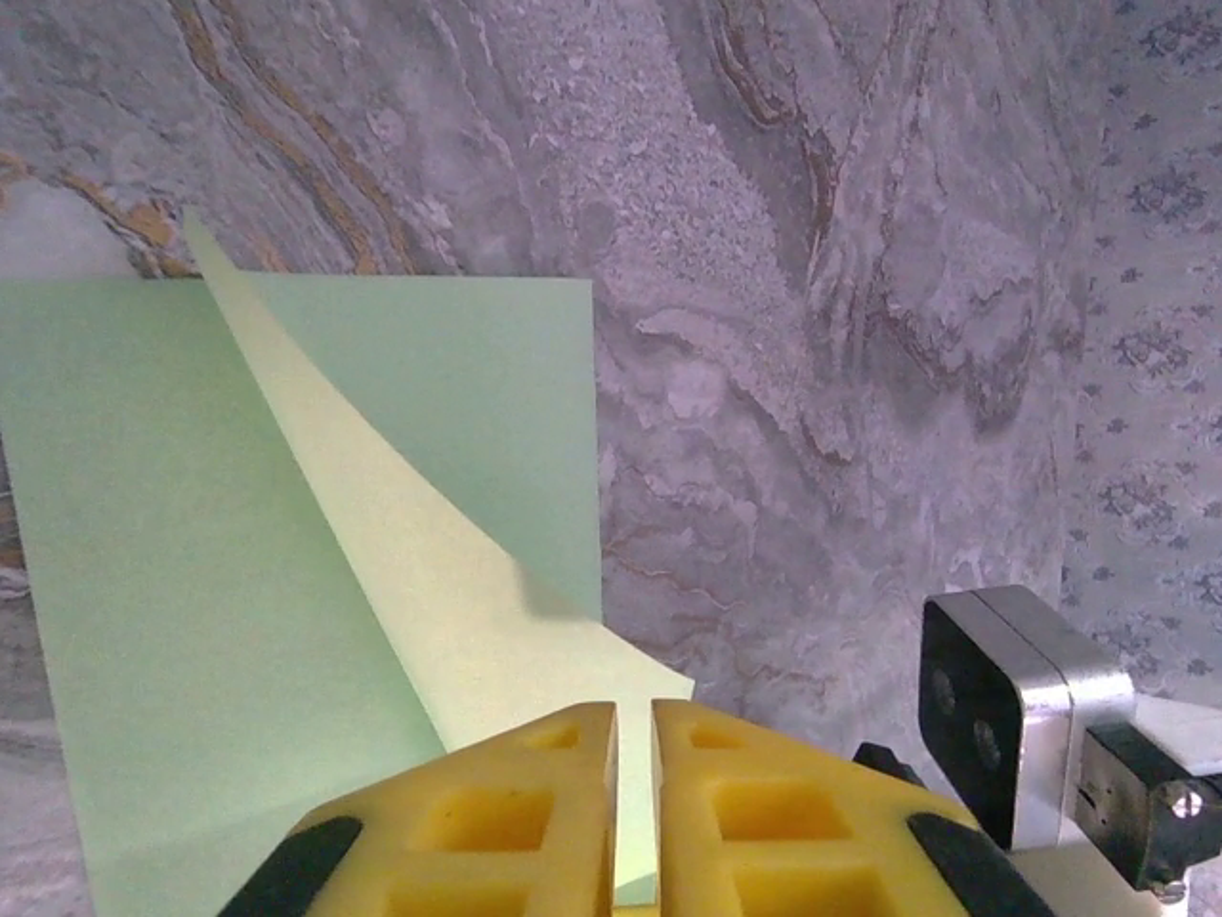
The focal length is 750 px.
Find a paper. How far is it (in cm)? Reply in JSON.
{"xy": [210, 577], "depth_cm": 10.8}
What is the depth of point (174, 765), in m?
0.11
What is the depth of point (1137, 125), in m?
0.56
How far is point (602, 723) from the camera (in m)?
0.08
